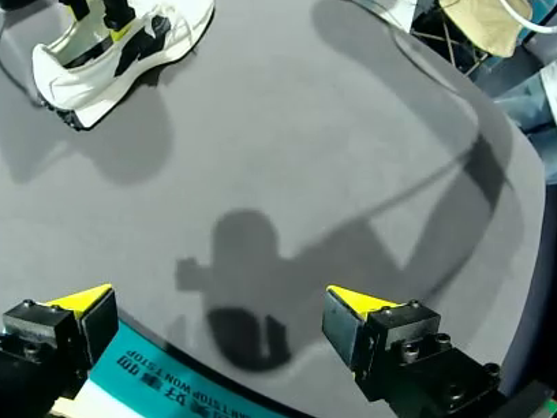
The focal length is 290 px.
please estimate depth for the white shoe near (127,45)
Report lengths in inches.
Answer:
10.2 inches
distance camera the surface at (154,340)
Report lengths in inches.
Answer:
10.8 inches
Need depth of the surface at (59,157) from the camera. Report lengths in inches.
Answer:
11.4 inches
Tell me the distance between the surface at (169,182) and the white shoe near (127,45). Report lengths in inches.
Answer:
6.8 inches
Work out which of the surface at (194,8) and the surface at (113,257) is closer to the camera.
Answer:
the surface at (113,257)
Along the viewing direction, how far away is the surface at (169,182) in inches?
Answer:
12.2 inches
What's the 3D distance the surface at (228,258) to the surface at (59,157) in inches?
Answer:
10.0 inches
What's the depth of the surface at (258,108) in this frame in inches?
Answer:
13.6 inches
